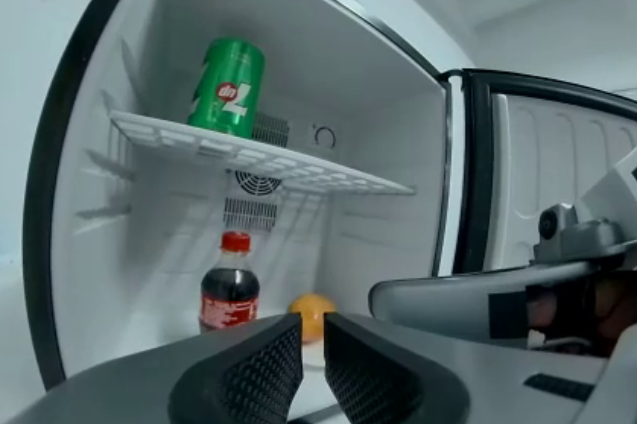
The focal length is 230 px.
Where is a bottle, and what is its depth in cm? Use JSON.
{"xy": [230, 287], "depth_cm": 20.4}
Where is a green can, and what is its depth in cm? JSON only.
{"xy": [224, 104], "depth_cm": 19.6}
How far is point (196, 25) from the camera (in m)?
0.21
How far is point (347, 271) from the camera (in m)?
0.40
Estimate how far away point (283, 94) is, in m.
0.37
